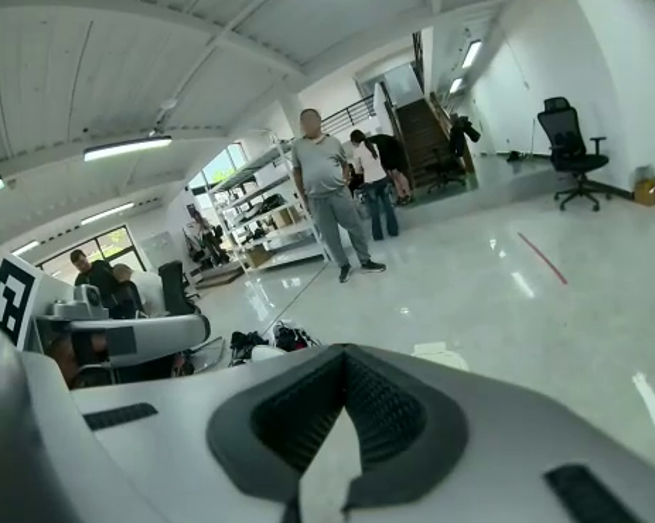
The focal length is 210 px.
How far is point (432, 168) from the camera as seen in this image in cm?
306.0

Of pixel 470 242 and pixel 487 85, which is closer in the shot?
pixel 470 242

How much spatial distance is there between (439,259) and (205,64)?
10.600 ft

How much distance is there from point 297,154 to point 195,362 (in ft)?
7.471

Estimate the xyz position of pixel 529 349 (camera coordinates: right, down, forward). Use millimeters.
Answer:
(917, 431, 717)

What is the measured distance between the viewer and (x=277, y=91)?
2.661 metres

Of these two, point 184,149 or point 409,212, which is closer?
point 409,212

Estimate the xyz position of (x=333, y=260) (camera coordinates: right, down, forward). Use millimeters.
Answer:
(81, -9, 3111)

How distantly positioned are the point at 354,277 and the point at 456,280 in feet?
3.524

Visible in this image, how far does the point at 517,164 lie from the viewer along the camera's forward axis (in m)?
2.627

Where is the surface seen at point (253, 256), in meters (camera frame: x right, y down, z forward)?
(-1.394, -0.083, 3.976)

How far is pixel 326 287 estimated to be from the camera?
2373mm

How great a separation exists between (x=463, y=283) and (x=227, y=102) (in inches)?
151.71

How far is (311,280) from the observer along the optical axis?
2755mm

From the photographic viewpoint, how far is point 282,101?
2738mm

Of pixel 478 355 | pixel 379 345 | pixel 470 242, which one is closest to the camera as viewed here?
pixel 478 355

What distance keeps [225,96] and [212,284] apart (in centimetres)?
406.9

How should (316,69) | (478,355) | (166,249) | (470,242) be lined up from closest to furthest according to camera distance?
(478,355) < (470,242) < (316,69) < (166,249)

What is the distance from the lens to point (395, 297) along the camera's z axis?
164.5cm

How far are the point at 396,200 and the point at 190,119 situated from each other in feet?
11.881

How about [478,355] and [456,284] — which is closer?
[478,355]

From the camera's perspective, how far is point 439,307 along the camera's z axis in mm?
1309

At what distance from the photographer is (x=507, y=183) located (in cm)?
210.6
